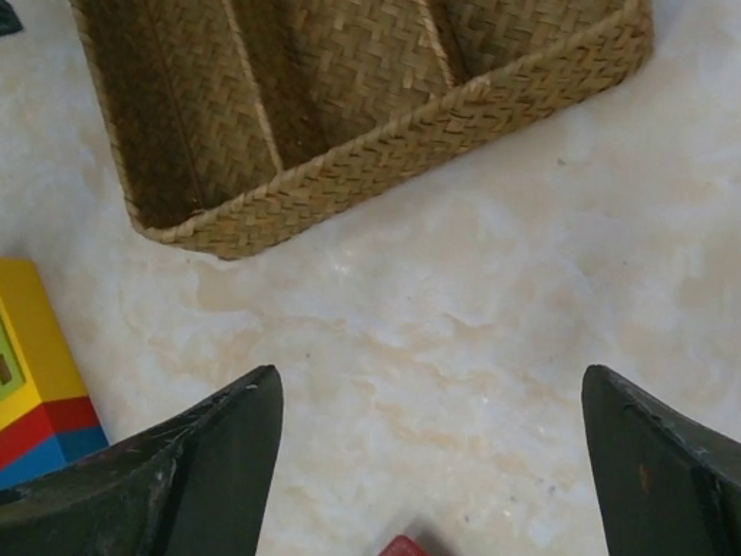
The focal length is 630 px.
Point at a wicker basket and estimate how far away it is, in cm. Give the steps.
Location: (310, 65)
Opposite edges: (100, 100), (580, 100)
Span in pixels = 580 - 100 = 480 px
True span ~ 23.3 cm
Distance = focal length * true span / span in pixels = 630 * 23.3 / 480 = 30.6 cm
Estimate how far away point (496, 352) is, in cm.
30.5
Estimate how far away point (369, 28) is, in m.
0.329
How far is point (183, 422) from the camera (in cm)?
10.4
